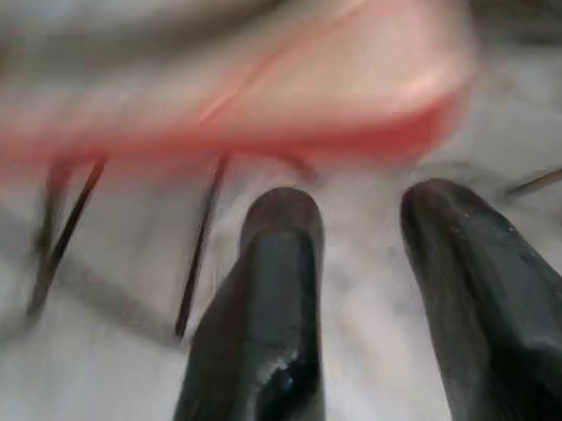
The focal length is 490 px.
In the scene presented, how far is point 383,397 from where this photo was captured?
0.799 m

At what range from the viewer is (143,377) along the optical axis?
866 mm

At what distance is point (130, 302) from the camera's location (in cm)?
95.6

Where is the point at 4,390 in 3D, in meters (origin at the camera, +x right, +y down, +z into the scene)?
(-0.486, 0.318, 0.884)

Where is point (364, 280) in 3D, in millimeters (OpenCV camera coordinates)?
(161, 137, 933)

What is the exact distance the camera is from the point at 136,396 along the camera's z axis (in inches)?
33.47

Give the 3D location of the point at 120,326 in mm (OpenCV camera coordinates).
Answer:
(-298, 218, 928)

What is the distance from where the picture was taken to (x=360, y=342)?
0.861m

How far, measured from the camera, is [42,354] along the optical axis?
0.914 m

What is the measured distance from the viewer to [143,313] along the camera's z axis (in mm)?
940

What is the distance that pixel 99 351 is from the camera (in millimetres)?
904

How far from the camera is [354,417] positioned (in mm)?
785
